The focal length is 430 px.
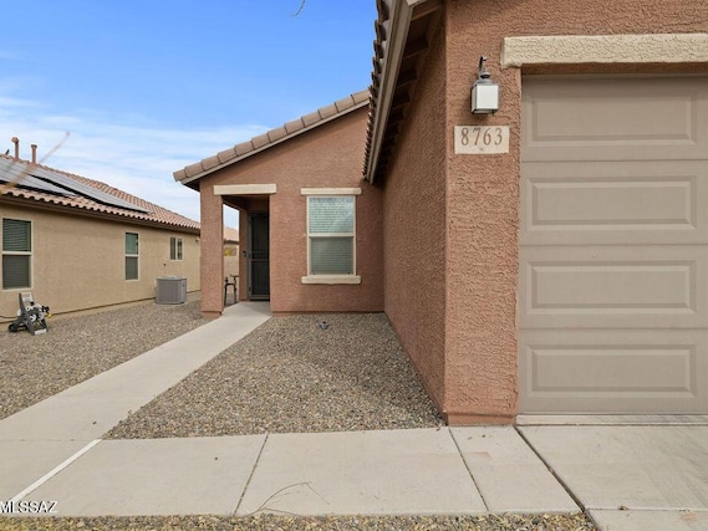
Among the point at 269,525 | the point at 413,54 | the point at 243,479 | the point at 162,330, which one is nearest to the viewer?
the point at 269,525

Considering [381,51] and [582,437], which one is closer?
[582,437]

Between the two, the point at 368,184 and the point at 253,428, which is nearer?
the point at 253,428

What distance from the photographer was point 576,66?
3.52m

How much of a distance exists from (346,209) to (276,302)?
105 inches

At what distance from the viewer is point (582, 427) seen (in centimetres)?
348

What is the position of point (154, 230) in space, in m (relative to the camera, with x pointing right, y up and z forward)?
(-6.68, 1.17, 14.42)

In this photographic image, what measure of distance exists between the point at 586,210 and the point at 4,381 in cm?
659

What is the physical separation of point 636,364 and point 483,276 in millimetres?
1496

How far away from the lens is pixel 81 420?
386cm

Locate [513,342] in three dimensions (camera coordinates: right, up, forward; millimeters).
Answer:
(1274, -618, 3507)

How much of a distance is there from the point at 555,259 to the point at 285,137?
7.43 metres

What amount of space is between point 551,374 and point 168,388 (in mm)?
3858

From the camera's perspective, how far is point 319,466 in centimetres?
297

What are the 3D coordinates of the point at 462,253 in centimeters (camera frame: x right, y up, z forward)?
(87, 10, 353)

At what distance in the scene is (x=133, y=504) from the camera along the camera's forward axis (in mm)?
2570

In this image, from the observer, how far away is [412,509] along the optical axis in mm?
2520

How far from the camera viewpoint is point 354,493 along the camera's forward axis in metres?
2.67

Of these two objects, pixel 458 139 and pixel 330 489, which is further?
pixel 458 139

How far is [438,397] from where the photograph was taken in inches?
149

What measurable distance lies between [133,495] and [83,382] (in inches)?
121

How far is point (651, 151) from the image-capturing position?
3.62 m

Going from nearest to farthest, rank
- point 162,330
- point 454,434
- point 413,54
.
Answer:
point 454,434
point 413,54
point 162,330
